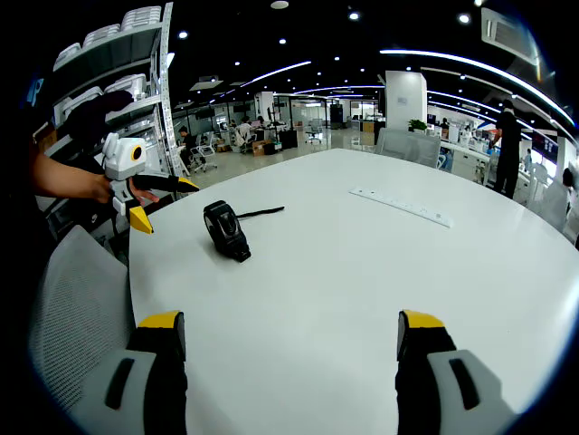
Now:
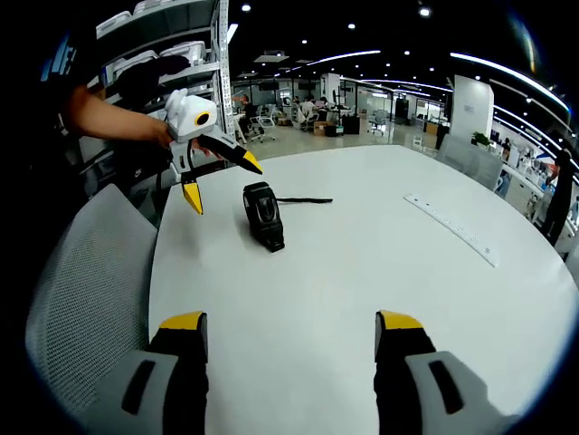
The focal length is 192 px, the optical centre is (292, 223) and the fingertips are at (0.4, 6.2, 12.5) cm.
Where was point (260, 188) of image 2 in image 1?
[218, 205]
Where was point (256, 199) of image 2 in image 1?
[217, 216]
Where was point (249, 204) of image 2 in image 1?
[211, 222]
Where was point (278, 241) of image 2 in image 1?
[244, 250]
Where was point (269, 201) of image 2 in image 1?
[229, 215]
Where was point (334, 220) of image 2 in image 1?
[291, 224]
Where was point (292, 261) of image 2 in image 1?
[261, 266]
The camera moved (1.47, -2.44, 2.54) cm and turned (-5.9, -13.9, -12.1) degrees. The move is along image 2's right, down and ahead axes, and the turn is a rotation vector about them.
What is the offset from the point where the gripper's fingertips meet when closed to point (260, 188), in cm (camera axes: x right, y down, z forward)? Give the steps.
Same point in image 1: (218, 205)
Lens distortion: too large to triangulate
Estimated depth ~ 29.5 cm
Right of the camera = (x - centre x) * depth / focal length = (260 - 292) * 29.5 / 192 = -4.9 cm
Down from the camera = (y - centre y) * depth / focal length = (188 - 223) * 29.5 / 192 = -5.4 cm
From the fingertips = (right, down, depth) - fingertips = (-4.9, -5.4, 29.5) - (0.4, 6.2, 12.5) = (-5.3, -11.6, 17.0) cm
Between the fingers? no
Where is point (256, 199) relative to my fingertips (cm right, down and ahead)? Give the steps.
Same point in image 1: (217, 216)
Lens distortion: too large to triangulate
Estimated depth ~ 28.4 cm
Right of the camera = (x - centre x) * depth / focal length = (256 - 292) * 28.4 / 192 = -5.3 cm
Down from the camera = (y - centre y) * depth / focal length = (199 - 223) * 28.4 / 192 = -3.5 cm
From the fingertips = (right, down, depth) - fingertips = (-5.3, -3.5, 28.4) - (0.4, 6.2, 12.5) = (-5.7, -9.7, 15.9) cm
Between the fingers? no
